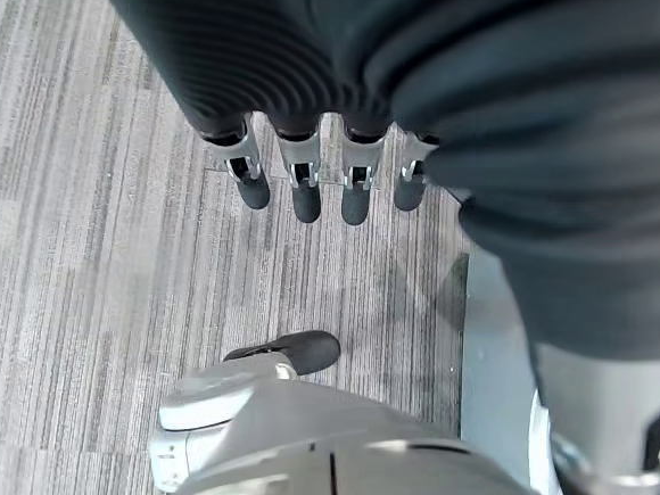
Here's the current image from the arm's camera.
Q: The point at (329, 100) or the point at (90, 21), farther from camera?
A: point at (90, 21)
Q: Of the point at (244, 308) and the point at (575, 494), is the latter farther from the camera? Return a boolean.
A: false
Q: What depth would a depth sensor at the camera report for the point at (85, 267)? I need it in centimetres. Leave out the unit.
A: 55.7
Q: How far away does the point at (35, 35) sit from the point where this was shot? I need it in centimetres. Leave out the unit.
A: 61.9
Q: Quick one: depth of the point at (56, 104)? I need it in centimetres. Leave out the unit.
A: 60.0
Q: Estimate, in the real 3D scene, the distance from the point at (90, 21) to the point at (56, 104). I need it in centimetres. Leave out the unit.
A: 16.0
